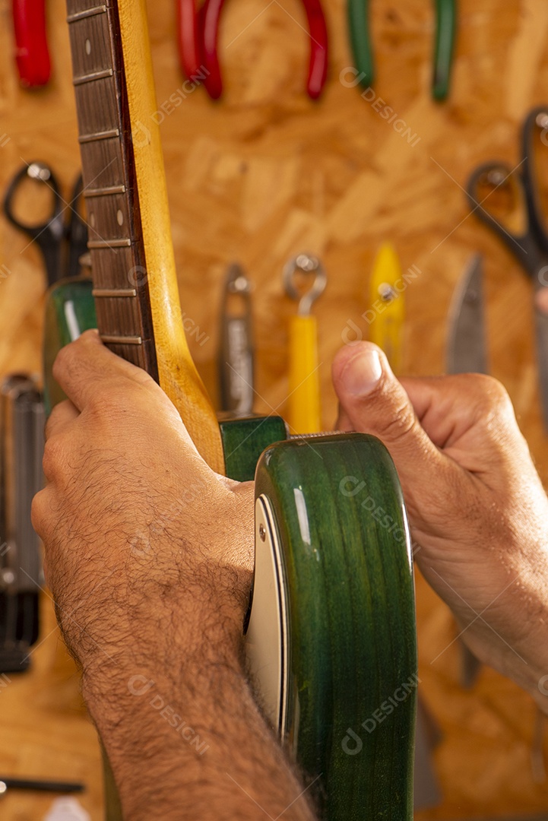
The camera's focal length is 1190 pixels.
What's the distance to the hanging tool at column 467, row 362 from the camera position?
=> around 29.0 in
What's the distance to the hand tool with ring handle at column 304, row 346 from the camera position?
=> around 27.8 in
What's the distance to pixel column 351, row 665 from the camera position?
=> around 16.0 in
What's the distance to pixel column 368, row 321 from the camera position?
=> around 28.5 in
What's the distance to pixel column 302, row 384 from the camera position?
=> around 27.6 in
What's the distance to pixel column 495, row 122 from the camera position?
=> around 28.9 in
